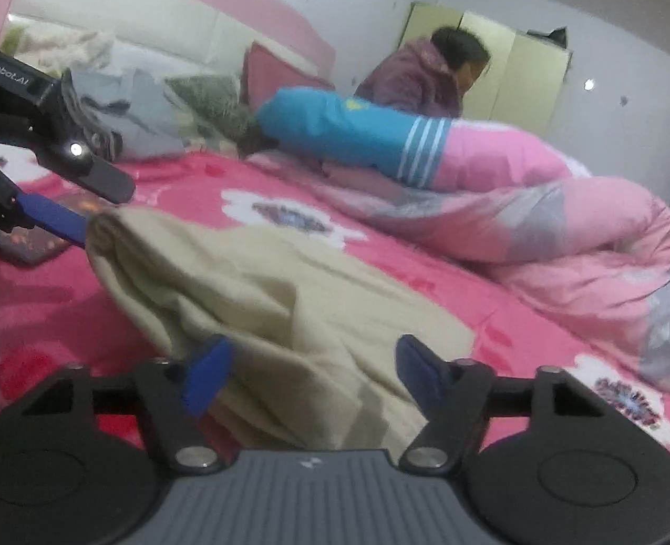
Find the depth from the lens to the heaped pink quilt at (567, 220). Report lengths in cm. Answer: 69.2cm
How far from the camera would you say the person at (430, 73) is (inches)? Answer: 42.0in
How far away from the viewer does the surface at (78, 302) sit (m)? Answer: 0.227m
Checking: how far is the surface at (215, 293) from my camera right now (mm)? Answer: 161mm
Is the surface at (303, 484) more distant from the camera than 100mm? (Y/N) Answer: N
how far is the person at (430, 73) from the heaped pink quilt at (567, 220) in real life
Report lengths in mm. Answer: 648mm
